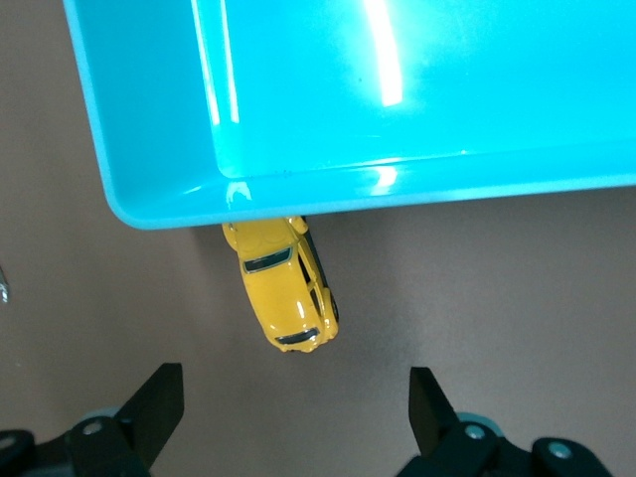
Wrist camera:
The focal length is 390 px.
How far away from the viewer does the spot at pixel 283,310 sit? Report lengths in millimeters.
The spot at pixel 283,310 sits about 225 millimetres away.
How far away from the viewer does the spot at pixel 295,87 sit? Report lengths in millimeters.
The spot at pixel 295,87 sits about 226 millimetres away.
How far away from the viewer does the spot at pixel 171,208 sit? Report lengths in millimeters.
The spot at pixel 171,208 sits about 163 millimetres away.
How far away from the viewer does the spot at pixel 366,68 sit? Report lengths in millimeters.
The spot at pixel 366,68 sits about 221 millimetres away.
How far away from the viewer does the spot at pixel 274,51 sit? Report lengths in millimeters.
The spot at pixel 274,51 sits about 222 millimetres away.
How far away from the viewer does the spot at pixel 419,148 sit? Report lengths in millimeters.
The spot at pixel 419,148 sits about 229 millimetres away.
Tell me how far it is between the spot at pixel 171,208 and the spot at pixel 366,68. Report lengths in millimeters.
approx 137 millimetres
What's the spatial distance between the spot at pixel 256,462 and the spot at pixel 283,310? Report lengths in millimeters.
I'd say 146 millimetres.
